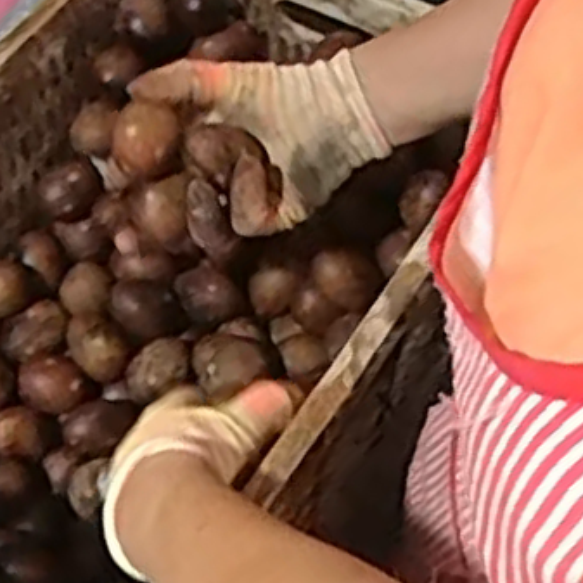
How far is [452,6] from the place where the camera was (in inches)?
20.81

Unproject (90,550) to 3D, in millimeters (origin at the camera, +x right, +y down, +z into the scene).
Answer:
(-123, 158, 633)

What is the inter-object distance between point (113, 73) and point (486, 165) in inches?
17.46

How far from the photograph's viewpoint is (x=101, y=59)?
2.282 ft

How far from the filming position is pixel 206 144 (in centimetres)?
53.7

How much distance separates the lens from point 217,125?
0.555m

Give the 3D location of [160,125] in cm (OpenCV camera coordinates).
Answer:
(-6.9, -8.8, 53.6)

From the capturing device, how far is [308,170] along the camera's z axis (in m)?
0.551

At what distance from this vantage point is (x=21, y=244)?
2.364ft

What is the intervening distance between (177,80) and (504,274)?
30.4 centimetres

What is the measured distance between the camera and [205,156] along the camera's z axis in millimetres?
537

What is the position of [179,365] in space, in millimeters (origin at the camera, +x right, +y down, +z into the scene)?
(-75, 49, 683)

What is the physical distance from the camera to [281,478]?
0.493 m

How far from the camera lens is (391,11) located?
0.650 metres
